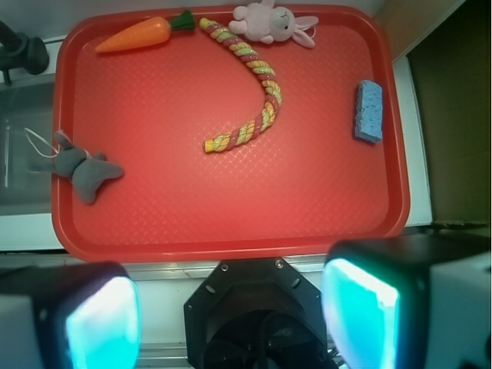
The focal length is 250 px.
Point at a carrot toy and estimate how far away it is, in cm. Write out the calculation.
Location: (138, 34)
Endpoints: (142, 21), (147, 45)
Apparent span = sqrt((147 - 142)^2 + (45 - 21)^2) = 25 px
True span ≈ 2.8 cm
Distance from the camera = focal length * true span / apparent span = 250 * 2.8 / 25 = 28.0 cm
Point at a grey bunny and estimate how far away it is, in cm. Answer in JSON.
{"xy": [81, 169], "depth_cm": 26.9}
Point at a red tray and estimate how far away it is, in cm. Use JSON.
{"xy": [231, 224], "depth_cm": 29.1}
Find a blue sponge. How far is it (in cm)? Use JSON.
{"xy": [369, 111], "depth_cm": 29.3}
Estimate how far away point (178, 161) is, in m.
0.29
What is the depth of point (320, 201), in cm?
29.6
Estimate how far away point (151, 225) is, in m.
0.29
